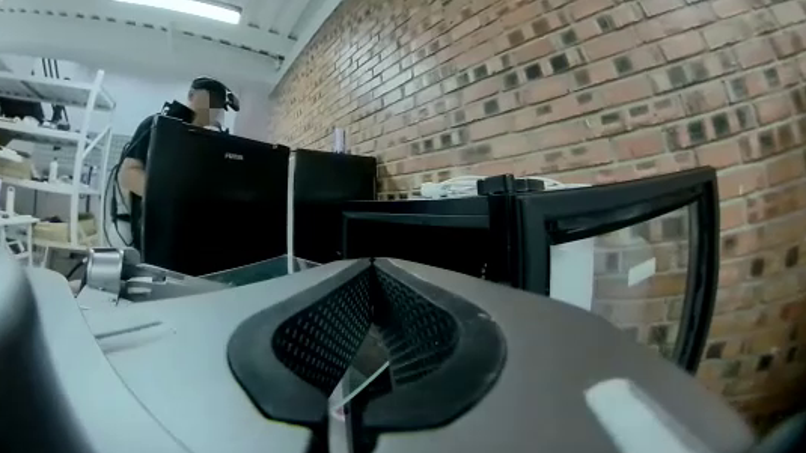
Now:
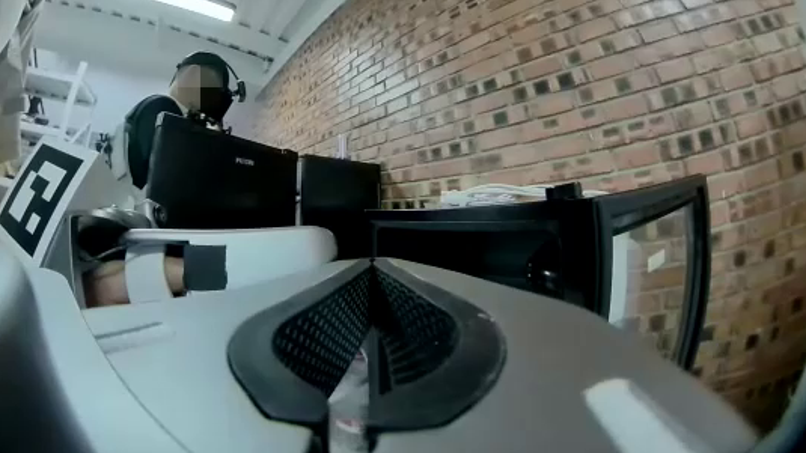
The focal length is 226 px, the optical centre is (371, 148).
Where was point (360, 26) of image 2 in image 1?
[359, 20]
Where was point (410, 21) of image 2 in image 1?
[404, 12]
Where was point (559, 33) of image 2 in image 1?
[552, 12]
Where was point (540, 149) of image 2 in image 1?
[532, 138]
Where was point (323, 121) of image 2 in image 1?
[326, 116]
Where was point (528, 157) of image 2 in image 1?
[519, 147]
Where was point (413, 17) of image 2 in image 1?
[407, 7]
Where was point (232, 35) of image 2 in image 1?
[243, 36]
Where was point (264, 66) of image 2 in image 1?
[276, 65]
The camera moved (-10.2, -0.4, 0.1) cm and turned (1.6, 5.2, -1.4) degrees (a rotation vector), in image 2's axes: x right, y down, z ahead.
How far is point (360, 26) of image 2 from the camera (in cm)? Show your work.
Match in image 1: (359, 20)
Lens distortion: too large to triangulate
Estimated depth ≈ 127.6 cm
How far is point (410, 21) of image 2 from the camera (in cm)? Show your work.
Match in image 1: (404, 12)
Lens distortion: too large to triangulate
Estimated depth ≈ 97.7 cm
